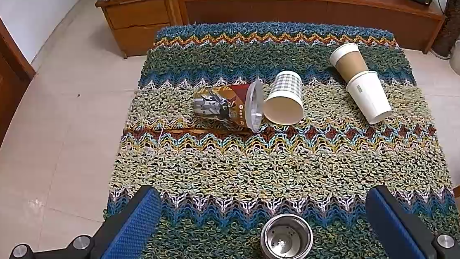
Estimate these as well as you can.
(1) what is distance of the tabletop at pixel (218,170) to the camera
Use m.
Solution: It's 0.414 metres away.
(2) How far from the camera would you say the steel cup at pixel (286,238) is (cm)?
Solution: Maybe 34.5 centimetres.
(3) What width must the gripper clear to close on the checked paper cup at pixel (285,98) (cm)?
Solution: I'd say 6.6 centimetres.
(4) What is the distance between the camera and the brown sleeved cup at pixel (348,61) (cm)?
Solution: It's 48.2 centimetres away.
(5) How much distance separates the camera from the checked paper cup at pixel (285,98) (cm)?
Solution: 41.0 centimetres or so.
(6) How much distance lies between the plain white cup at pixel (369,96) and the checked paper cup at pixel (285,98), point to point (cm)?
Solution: Somewhere around 16.0 centimetres.
